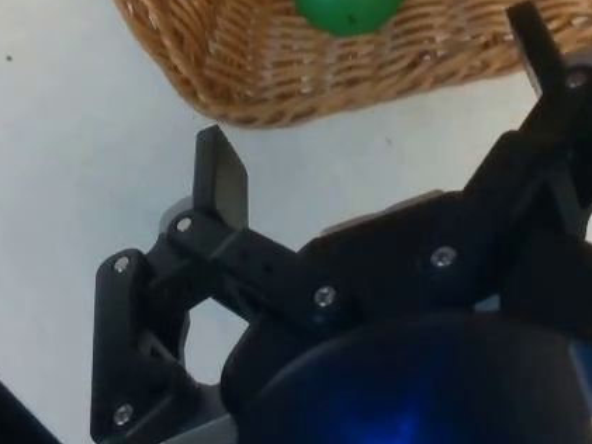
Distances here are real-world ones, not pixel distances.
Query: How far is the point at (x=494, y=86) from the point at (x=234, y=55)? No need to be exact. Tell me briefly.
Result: Around 5 in, point to point.
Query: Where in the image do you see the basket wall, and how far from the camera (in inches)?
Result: (x=221, y=20), 14 in
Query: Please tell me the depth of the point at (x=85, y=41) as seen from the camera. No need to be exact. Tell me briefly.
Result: Looks like 16 in.
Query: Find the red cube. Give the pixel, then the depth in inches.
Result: I don't see the red cube anywhere in the frame.
